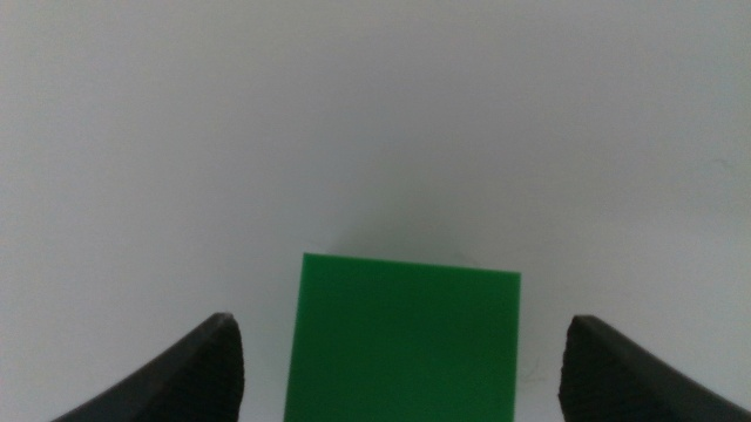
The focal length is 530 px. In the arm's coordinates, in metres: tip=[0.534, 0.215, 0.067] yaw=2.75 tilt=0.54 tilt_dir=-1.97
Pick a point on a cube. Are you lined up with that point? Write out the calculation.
Cube: at (405, 340)
Where the gripper would land: (404, 350)
Offset right in the image ≈ 0.000 m
Offset up in the image ≈ 0.002 m
Image right, in the arm's axes = (cos(yaw), sin(yaw)) = (cos(2.75), sin(2.75)) = (-0.924, 0.382)
Image up, in the arm's axes = (-sin(yaw), cos(yaw)) = (-0.382, -0.924)
Move = offset right × image right + offset up × image up = 0.000 × (-0.924, 0.382) + 0.002 × (-0.382, -0.924) = (-0.001, -0.002) m
Goal = tip + move = (0.534, 0.215) + (-0.001, -0.002) = (0.533, 0.213) m
Distance to move = √((-0.001)² + (-0.002)²) = 0.002 m
Lined up (within 0.02 m)? 0.002 < 0.02, so yes
